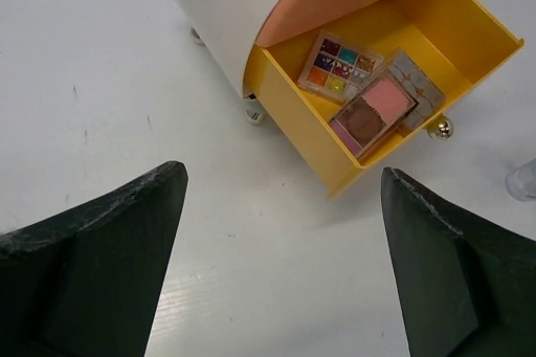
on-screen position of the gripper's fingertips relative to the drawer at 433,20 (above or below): below
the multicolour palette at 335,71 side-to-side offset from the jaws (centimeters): 4.1 right
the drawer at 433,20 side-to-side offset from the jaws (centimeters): 14.7 right
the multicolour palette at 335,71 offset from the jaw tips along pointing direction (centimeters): 21.1
